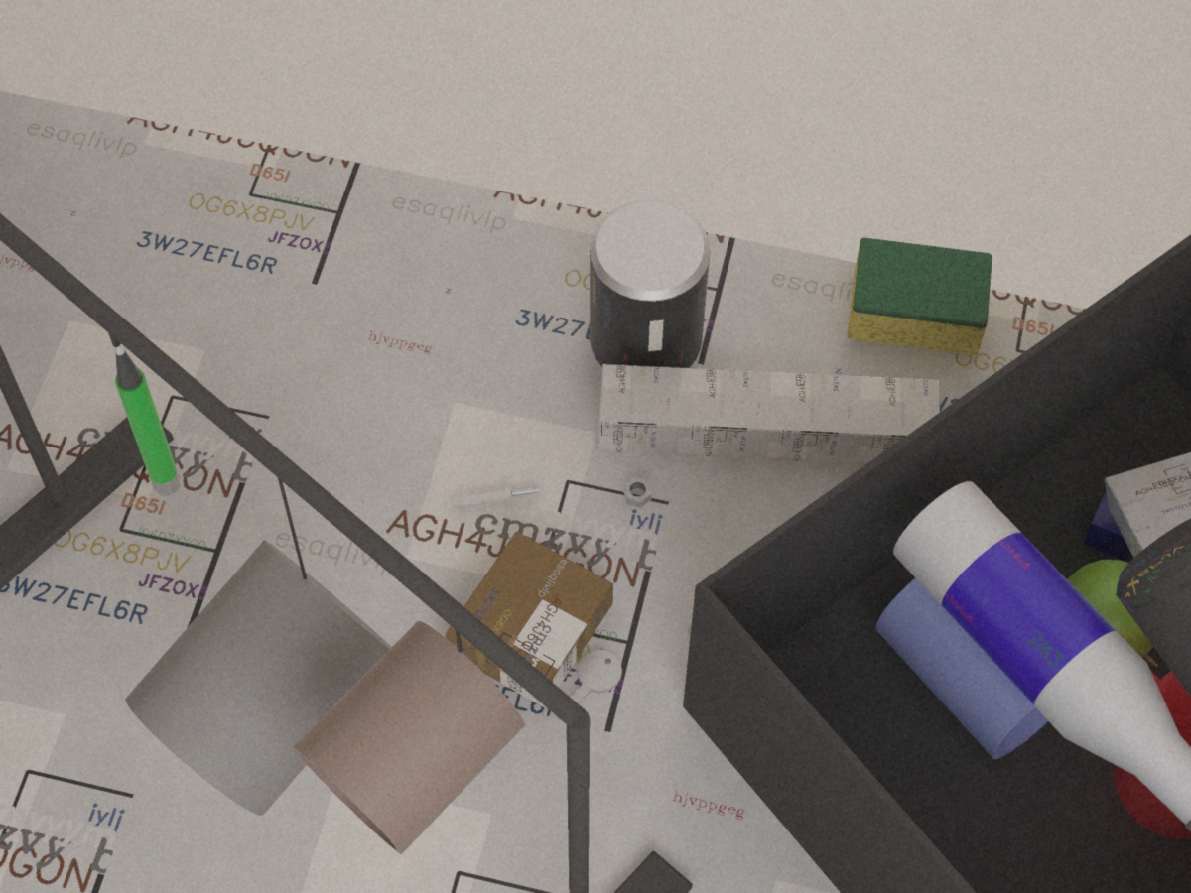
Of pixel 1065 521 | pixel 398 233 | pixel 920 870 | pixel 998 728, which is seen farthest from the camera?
pixel 398 233

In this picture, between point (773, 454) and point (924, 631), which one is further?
point (773, 454)

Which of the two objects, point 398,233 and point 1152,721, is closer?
point 1152,721

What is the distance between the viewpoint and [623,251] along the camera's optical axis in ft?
4.425

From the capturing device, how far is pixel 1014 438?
1342 millimetres

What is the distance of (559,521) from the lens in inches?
54.42

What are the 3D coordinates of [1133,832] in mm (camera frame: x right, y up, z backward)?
(314, -225, -1282)

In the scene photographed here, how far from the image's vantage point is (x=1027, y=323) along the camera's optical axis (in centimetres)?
145.5

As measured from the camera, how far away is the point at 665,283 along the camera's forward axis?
1.338m

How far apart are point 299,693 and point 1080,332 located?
505 mm

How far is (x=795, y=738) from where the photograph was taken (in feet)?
3.864

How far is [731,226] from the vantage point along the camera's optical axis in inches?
92.25

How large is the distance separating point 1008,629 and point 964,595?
0.102ft

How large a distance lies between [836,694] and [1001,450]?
180 millimetres

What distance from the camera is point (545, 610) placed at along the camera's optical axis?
1.319 m

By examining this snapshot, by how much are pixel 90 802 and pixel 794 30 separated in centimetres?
145.8

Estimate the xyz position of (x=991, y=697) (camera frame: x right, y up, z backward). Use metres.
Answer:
(0.227, -0.144, -1.261)
